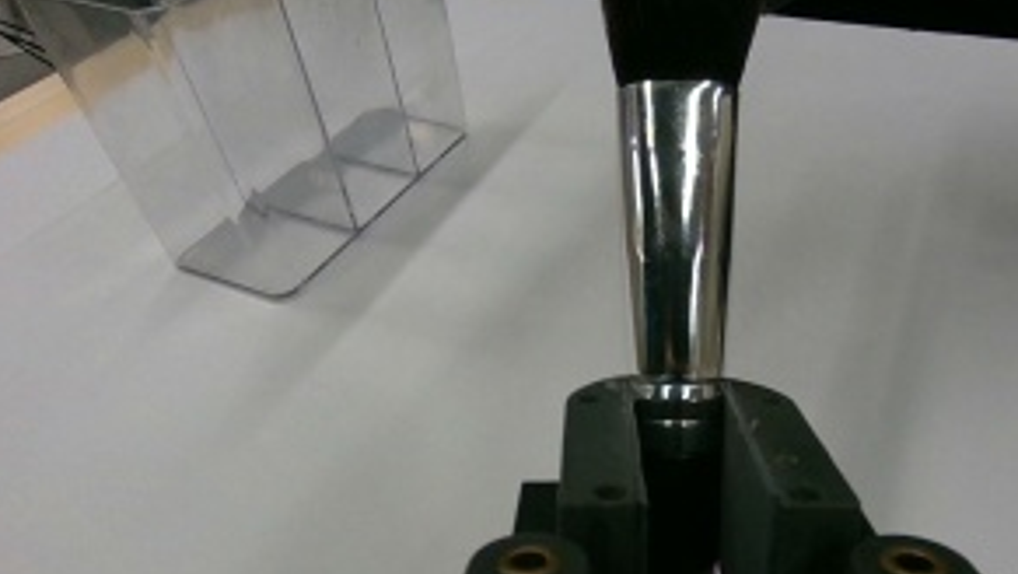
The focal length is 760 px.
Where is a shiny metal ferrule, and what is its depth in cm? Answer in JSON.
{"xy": [676, 113], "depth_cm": 8.1}
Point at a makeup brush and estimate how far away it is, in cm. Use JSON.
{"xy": [680, 15], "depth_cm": 8.1}
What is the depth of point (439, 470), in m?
0.220
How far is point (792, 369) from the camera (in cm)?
24.2
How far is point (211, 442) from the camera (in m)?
0.228
